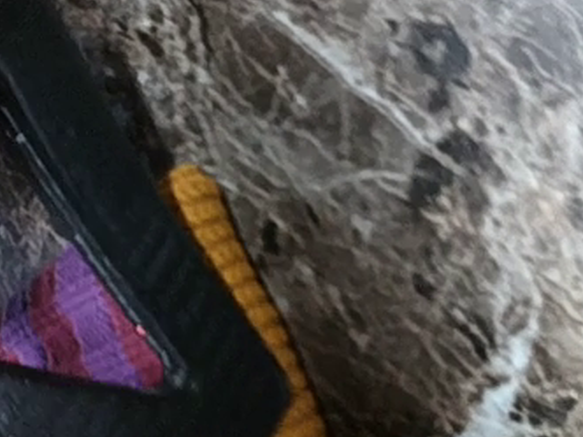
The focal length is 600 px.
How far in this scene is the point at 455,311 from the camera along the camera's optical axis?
85mm

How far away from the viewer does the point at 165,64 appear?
9.6cm

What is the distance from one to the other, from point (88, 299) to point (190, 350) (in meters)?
0.04

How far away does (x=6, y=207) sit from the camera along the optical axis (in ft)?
0.38

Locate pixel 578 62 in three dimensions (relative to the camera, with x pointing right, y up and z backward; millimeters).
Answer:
(39, 21, -74)

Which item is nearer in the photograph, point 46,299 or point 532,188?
point 532,188

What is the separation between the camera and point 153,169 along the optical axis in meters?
0.10

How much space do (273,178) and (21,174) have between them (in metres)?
0.05

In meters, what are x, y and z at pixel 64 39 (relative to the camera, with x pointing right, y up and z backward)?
(-0.027, 0.021, -0.065)

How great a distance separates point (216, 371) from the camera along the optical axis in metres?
0.08

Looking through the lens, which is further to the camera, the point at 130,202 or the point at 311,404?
the point at 311,404

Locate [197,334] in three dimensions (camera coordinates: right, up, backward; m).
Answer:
(-0.012, -0.015, -0.076)

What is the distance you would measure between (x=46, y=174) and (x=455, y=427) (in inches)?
2.75

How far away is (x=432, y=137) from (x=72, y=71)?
4.9cm

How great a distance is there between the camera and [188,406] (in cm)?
7.5

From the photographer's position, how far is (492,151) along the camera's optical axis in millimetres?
80

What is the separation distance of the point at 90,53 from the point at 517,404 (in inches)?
3.64

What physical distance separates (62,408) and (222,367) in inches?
0.87

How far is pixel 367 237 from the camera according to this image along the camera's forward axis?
0.290 ft

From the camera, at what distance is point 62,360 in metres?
0.11
